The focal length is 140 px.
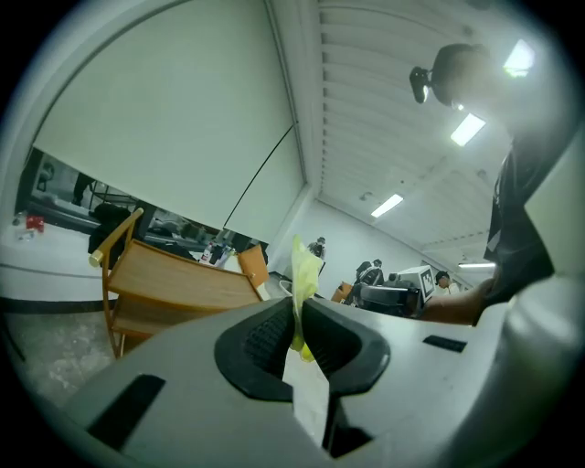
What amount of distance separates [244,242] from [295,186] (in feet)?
5.366

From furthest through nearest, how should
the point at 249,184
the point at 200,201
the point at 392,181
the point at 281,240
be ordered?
1. the point at 281,240
2. the point at 392,181
3. the point at 249,184
4. the point at 200,201

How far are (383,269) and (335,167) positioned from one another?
3.242 metres

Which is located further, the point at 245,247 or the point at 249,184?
the point at 245,247

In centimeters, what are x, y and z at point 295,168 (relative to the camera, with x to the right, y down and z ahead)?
(1.8, -123.9, 254.3)

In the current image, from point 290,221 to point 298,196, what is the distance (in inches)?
26.20

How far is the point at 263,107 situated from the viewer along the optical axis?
1.118 meters

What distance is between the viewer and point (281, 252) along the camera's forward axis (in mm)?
3528

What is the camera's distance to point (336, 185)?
3378 millimetres

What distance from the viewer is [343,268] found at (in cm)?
383.1

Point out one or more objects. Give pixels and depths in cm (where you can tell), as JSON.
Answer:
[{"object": "shelf", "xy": [178, 283], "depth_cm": 42.1}, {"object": "cloth", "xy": [303, 274]}]

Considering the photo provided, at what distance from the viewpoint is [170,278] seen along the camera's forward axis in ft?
1.348

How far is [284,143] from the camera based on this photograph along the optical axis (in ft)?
5.958

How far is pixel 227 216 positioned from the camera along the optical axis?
4.921 ft

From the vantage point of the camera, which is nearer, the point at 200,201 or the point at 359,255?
the point at 200,201

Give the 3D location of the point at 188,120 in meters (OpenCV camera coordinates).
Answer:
(-0.710, -0.753, 0.633)

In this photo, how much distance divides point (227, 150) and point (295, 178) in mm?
1862

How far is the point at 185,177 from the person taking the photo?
2.770ft
